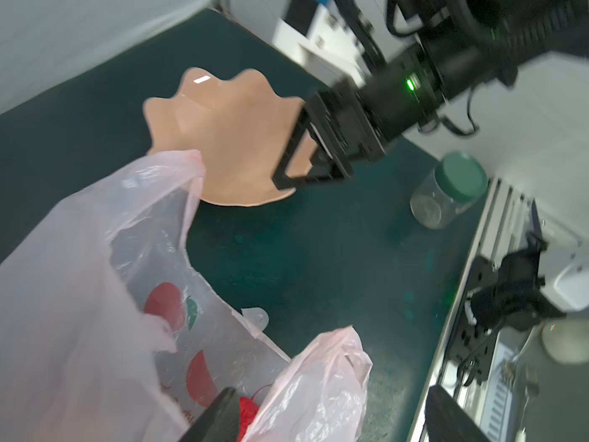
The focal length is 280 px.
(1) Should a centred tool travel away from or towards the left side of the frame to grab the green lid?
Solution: away from
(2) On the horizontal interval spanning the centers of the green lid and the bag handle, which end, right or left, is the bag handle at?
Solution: left
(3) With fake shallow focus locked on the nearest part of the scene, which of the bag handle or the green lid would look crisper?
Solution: the bag handle
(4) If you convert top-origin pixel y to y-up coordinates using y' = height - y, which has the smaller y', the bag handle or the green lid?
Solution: the bag handle
